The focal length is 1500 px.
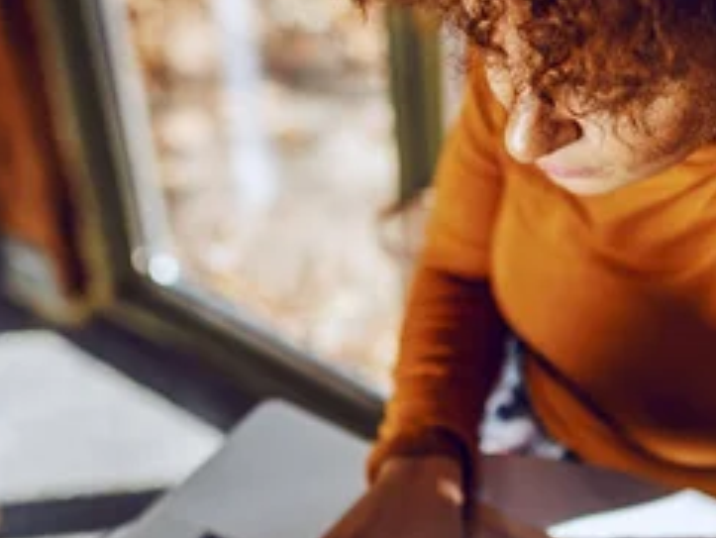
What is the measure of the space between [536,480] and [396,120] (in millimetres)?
702

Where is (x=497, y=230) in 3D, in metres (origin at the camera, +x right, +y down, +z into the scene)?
(0.12, -0.03, 1.26)

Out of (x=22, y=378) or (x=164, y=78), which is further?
(x=164, y=78)

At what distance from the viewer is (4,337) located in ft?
8.03

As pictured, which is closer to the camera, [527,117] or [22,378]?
[527,117]

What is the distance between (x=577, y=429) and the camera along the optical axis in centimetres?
128

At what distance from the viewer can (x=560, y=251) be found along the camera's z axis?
1170mm

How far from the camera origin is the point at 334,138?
8.91ft

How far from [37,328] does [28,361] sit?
0.07 meters

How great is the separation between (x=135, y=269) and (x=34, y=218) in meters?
0.17

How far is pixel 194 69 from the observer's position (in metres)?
2.83

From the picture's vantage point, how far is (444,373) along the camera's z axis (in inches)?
50.0

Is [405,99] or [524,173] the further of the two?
[405,99]

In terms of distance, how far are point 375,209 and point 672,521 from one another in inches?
58.1

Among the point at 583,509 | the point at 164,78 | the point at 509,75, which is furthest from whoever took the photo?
the point at 164,78

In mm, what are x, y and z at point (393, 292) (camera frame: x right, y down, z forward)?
(59, 39, 2457)

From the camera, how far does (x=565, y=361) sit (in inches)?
48.6

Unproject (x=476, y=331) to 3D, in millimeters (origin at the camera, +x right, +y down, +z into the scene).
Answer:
(104, 55, 1311)

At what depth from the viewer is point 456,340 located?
1.30m

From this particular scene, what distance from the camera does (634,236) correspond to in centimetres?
111

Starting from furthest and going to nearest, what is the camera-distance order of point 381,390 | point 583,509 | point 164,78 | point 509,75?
point 164,78, point 381,390, point 583,509, point 509,75

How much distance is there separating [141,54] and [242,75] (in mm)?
188

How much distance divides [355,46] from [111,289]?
0.73m
